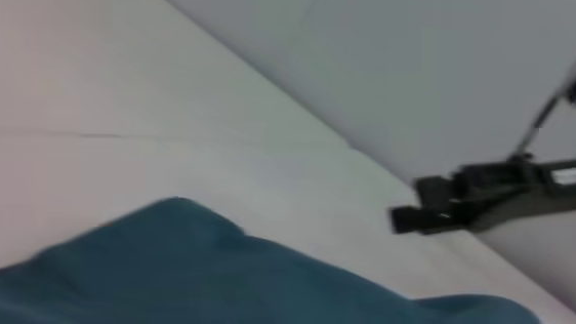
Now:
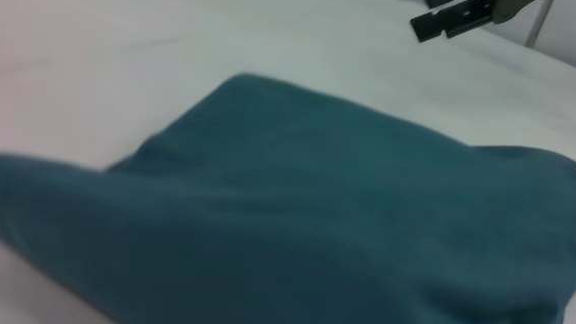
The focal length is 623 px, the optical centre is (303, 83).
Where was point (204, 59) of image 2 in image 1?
[139, 170]
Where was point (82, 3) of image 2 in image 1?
[29, 77]
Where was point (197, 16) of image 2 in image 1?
[145, 121]
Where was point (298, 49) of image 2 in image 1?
[240, 182]
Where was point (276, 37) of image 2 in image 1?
[220, 163]
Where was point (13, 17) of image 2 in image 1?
out of view
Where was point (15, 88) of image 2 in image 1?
out of view
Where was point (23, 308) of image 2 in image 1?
out of view
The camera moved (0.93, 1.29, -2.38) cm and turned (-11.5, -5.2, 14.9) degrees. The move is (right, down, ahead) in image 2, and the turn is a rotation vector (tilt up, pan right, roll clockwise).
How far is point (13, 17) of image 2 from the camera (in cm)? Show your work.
In image 1: out of view, so can't triangulate
Depth by eye ≈ 49.9 cm
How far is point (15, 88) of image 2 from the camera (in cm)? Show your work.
In image 1: out of view, so can't triangulate
Depth by eye ≈ 40.4 cm
